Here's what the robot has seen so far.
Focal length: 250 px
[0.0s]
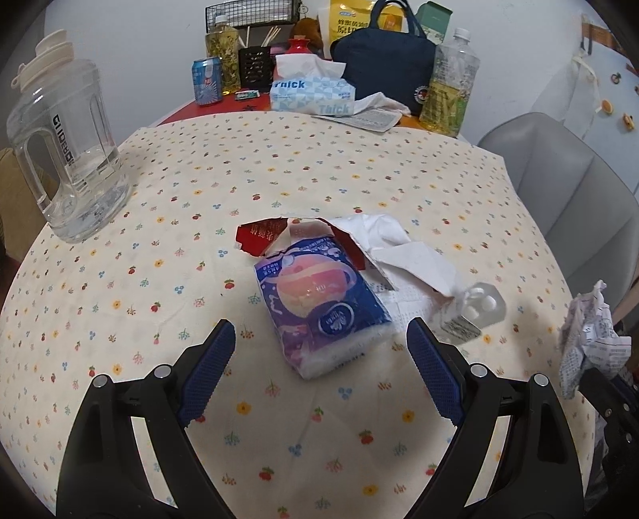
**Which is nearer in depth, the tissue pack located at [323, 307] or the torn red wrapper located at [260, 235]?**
The tissue pack, by the look of it.

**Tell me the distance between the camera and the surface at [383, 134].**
I'd say 330 millimetres.

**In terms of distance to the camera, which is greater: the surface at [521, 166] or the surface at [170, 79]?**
The surface at [170, 79] is further.

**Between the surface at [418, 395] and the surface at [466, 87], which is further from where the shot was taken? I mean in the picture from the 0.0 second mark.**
Farther: the surface at [466, 87]

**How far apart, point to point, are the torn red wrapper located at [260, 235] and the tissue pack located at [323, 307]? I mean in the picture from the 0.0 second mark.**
I get 59 millimetres.

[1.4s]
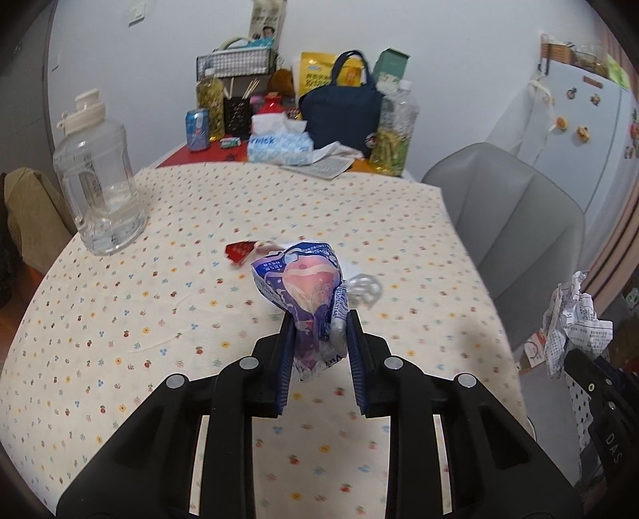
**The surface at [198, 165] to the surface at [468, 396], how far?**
Somewhere around 573 millimetres.

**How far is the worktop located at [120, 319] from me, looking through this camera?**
The camera is 196 millimetres from the worktop located at [120, 319].

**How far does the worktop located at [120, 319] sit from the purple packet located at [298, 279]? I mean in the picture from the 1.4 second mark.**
Estimated: 228 millimetres.

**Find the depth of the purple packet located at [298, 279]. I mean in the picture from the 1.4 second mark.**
121 millimetres or so.

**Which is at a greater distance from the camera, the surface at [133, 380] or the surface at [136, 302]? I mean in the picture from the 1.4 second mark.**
The surface at [136, 302] is further.

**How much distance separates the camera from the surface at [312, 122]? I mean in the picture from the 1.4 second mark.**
Roughly 549 millimetres from the viewpoint.

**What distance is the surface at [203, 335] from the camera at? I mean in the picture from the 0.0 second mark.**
That's 130 millimetres.

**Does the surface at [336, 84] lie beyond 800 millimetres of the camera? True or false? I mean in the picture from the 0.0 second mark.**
False

